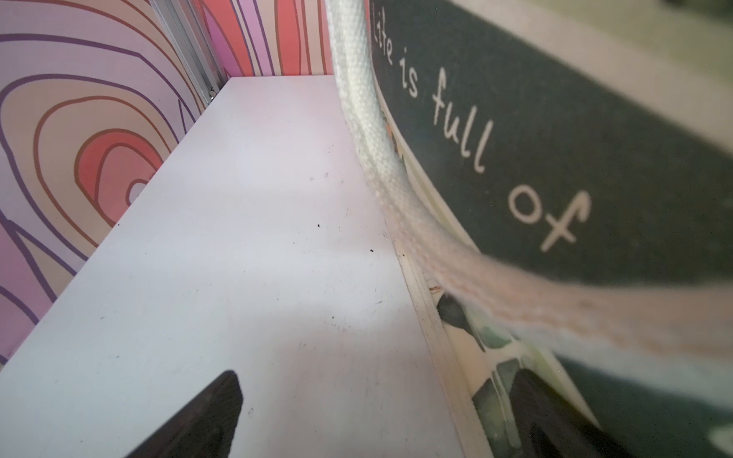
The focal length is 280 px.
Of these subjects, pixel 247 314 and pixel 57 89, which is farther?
pixel 57 89

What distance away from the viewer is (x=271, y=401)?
15.3 centimetres

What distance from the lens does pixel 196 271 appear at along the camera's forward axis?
208mm

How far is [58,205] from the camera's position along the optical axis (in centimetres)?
26.3

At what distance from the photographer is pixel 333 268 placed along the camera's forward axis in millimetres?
198

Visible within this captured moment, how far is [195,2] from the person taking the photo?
0.367m

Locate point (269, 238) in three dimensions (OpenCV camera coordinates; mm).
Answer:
(-74, 7, 220)

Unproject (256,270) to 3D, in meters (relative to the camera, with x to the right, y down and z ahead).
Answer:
(-0.078, 0.028, 0.204)

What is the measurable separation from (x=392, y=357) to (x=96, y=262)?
0.234 metres

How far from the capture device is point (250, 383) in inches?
6.29

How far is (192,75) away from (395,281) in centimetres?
40.8

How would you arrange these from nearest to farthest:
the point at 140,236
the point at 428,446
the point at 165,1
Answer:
the point at 428,446
the point at 140,236
the point at 165,1

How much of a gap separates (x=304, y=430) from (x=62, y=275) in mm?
281

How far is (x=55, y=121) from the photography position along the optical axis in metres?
0.258

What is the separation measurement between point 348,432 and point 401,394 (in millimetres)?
32

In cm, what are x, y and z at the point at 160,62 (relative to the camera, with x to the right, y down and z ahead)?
(-25.4, -19.3, 35.6)

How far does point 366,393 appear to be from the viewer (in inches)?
5.94

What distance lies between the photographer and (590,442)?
0.060 metres

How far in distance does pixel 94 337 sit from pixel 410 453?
0.204 m

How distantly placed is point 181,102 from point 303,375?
396 millimetres

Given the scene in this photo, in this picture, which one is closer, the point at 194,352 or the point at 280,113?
the point at 194,352

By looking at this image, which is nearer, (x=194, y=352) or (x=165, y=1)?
(x=194, y=352)

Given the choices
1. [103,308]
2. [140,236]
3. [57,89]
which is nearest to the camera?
[103,308]
